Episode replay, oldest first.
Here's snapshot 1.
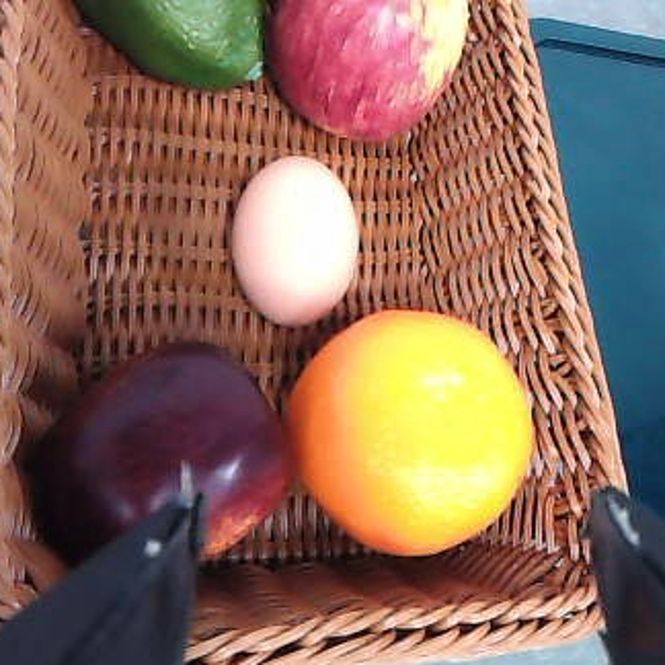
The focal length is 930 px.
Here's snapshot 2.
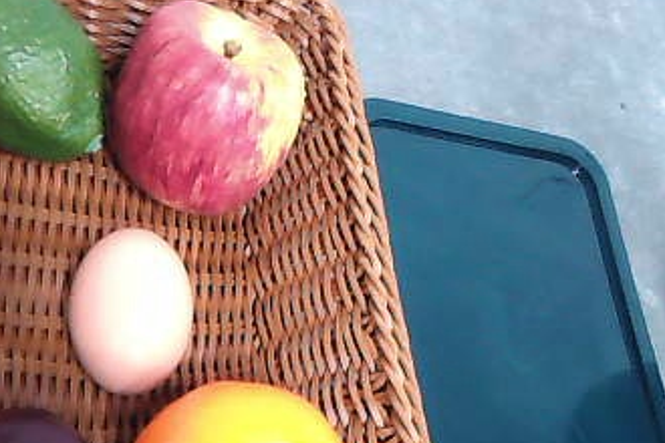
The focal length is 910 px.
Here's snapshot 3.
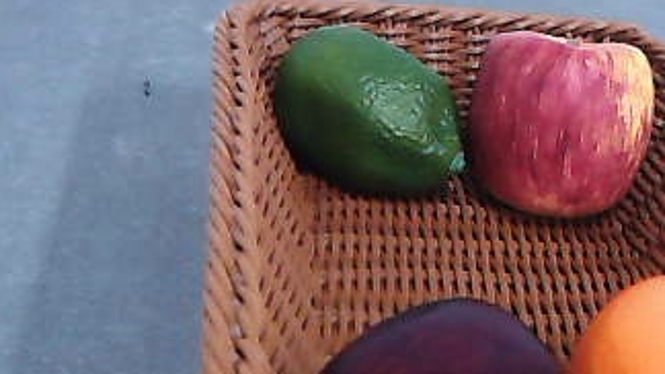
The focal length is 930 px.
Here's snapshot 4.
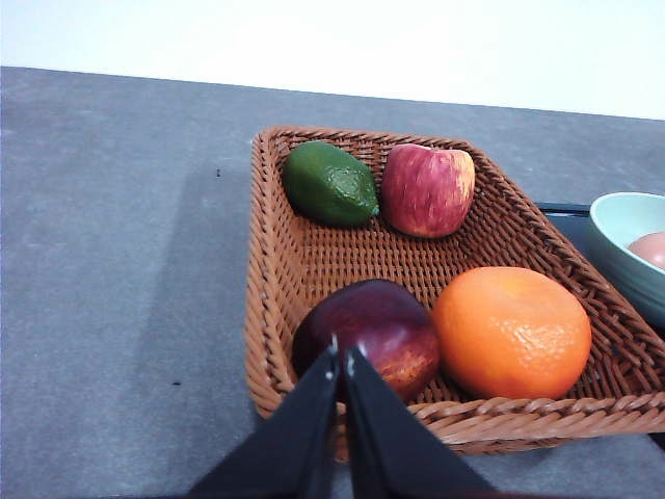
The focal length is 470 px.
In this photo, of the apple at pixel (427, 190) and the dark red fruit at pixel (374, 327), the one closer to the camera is the dark red fruit.
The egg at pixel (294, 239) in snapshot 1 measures 4.2 cm across.
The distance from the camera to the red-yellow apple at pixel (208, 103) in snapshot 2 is 32.0 cm.
